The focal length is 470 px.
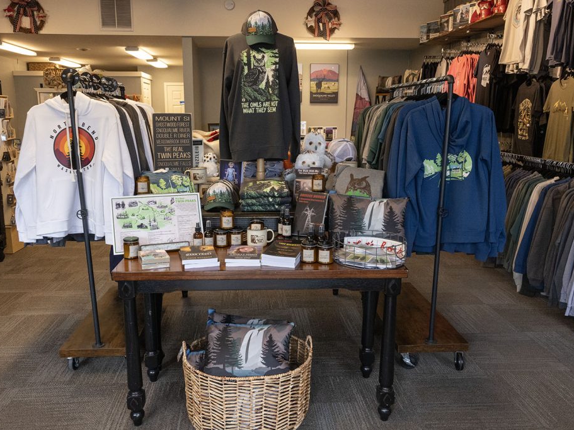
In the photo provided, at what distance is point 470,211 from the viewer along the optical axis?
2500 mm

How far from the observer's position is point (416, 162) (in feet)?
7.83

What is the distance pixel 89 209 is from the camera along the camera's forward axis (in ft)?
8.20

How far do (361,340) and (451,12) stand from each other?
4.36 meters

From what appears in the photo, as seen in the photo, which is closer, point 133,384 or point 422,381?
point 133,384

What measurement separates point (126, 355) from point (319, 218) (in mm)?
1103

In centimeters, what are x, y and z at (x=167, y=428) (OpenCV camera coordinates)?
(-54, 97, 212)

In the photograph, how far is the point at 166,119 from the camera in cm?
265

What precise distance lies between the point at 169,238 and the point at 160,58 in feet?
26.9

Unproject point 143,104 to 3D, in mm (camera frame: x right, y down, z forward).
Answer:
(-937, -719, 3033)

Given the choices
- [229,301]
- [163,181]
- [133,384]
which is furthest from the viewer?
[229,301]

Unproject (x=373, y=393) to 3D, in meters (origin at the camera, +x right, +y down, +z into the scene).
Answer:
(0.45, 0.93, 2.44)

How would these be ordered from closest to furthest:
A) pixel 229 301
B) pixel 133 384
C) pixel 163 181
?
pixel 133 384, pixel 163 181, pixel 229 301

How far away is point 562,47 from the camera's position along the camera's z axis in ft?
11.8

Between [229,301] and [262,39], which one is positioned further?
[229,301]

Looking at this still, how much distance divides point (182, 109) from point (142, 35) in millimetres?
5461

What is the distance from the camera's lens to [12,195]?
5078mm

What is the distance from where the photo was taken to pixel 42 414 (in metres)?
2.21

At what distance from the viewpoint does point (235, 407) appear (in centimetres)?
193

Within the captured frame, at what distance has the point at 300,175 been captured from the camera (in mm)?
2608

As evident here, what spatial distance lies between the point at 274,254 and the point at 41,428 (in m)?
1.34

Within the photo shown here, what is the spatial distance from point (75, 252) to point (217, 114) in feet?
11.1

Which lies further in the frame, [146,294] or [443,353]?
[443,353]
